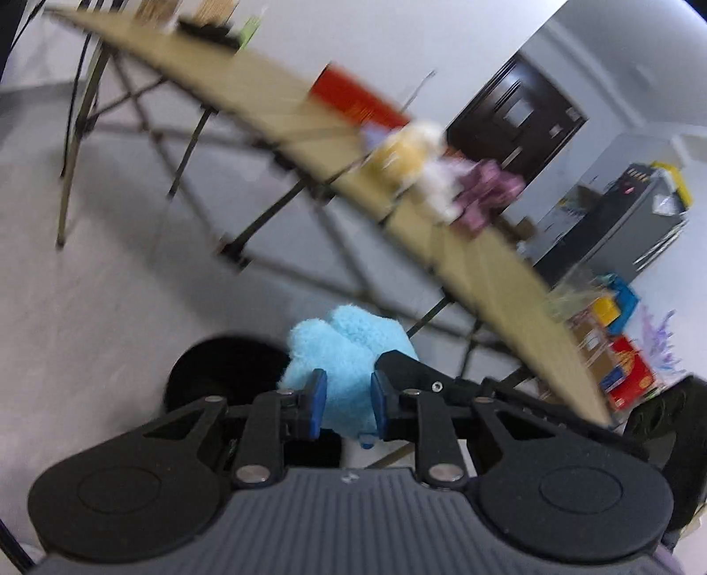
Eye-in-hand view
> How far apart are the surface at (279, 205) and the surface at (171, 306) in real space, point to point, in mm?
~365 millimeters
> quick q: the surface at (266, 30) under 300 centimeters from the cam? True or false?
true
